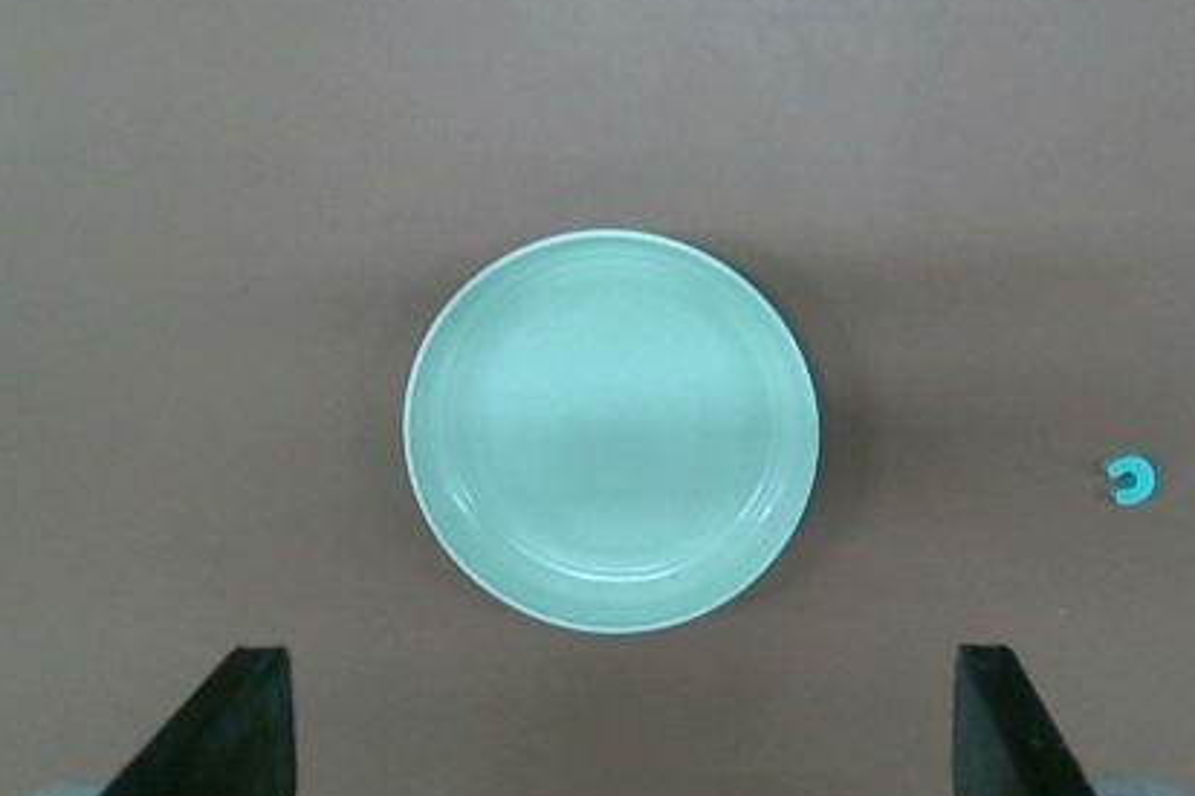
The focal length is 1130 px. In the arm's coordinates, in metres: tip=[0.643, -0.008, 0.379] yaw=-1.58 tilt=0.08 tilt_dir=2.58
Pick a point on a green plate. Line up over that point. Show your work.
Green plate: at (611, 432)
Where the gripper would land: (707, 262)
Gap right in the picture ≈ -0.049 m
Gap up in the picture ≈ -0.087 m
Picture right, in the arm's axes = (cos(yaw), sin(yaw)) = (cos(-1.58), sin(-1.58)) = (-0.009, -1.000)
Picture up, in the arm's axes = (-sin(yaw), cos(yaw)) = (1.000, -0.009)
Move = gap right × picture right + gap up × picture up = -0.049 × (-0.009, -1.000) + (-0.087) × (1.000, -0.009) = (-0.087, 0.050) m
Target = tip + move = (0.643, -0.008) + (-0.087, 0.050) = (0.556, 0.042) m
Length of the move = √((-0.087)² + 0.050²) = 0.100 m
Lined up already (within 0.02 m)? 0.100 ≥ 0.02, so no
